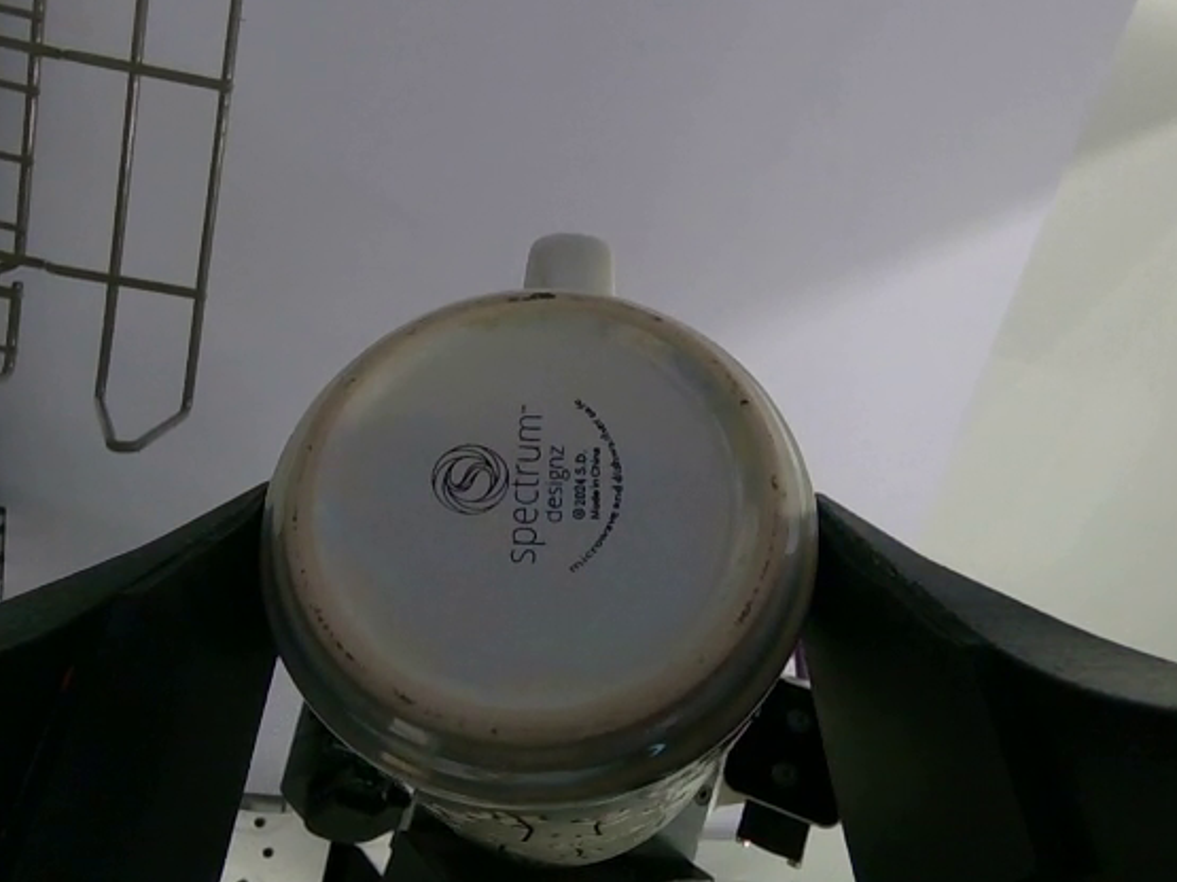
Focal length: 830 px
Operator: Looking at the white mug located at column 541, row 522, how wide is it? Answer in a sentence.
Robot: A gripper closing on the white mug located at column 541, row 522 needs an opening of about 0.074 m.
